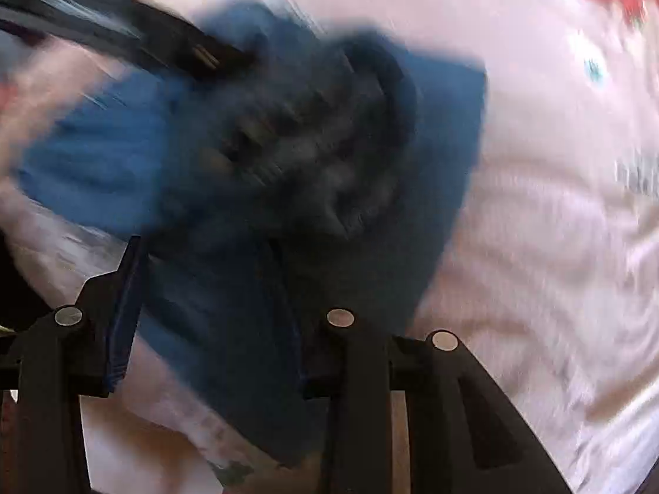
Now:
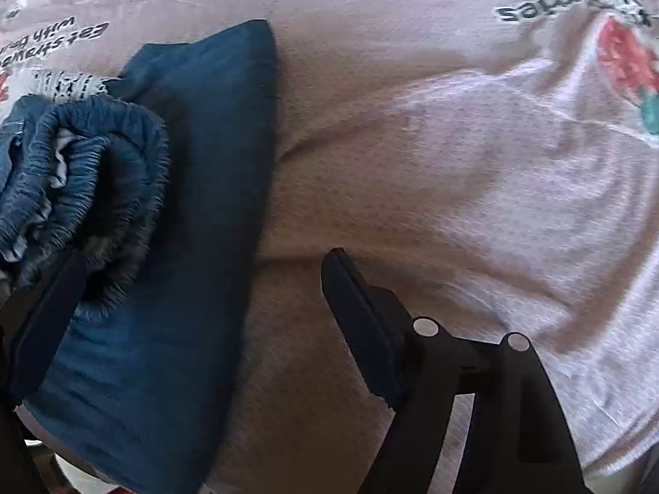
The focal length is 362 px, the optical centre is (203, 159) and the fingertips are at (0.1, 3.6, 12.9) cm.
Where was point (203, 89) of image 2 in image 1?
[429, 98]
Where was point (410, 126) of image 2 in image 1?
[551, 212]
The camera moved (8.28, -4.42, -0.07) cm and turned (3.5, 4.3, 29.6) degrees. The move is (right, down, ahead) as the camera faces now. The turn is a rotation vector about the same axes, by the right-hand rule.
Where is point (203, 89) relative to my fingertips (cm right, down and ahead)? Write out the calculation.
Match in image 1: (429, 98)
Lens distortion: too large to triangulate
Depth by eye ≈ 18.2 cm
Right of the camera = (x - centre x) · depth / focal length = (203 - 203) · 18.2 / 362 = 0.0 cm
Down from the camera = (y - centre y) · depth / focal length = (89 - 159) · 18.2 / 362 = -3.5 cm
From the fingertips = (right, down, depth) - fingertips = (0.0, -3.5, 18.2) - (0.1, 3.6, 12.9) = (-0.1, -7.1, 5.3) cm
Between the fingers? no
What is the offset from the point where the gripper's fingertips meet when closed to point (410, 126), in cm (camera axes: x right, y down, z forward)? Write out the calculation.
Match in image 1: (551, 212)
Lens distortion: too large to triangulate
Depth by eye ≈ 14.4 cm
Right of the camera ≈ 9.4 cm
Down from the camera ≈ -1.5 cm
From the fingertips = (right, down, depth) - fingertips = (9.4, -1.5, 14.4) - (0.1, 3.6, 12.9) = (9.3, -5.1, 1.5) cm
Between the fingers? no
